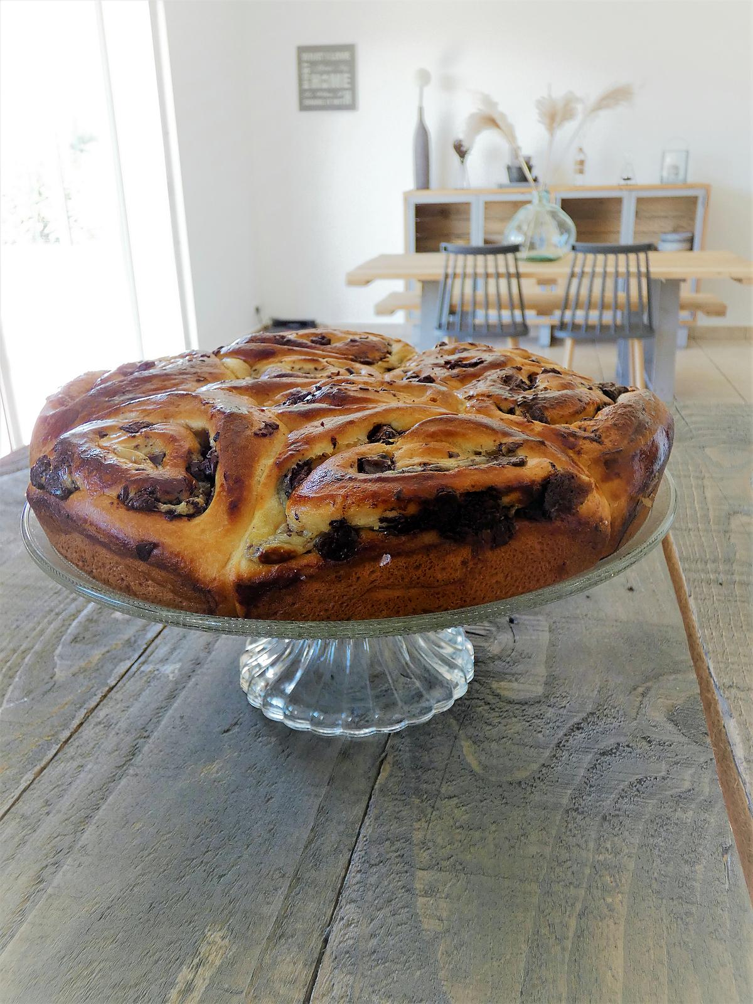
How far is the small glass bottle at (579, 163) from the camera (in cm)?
489.8
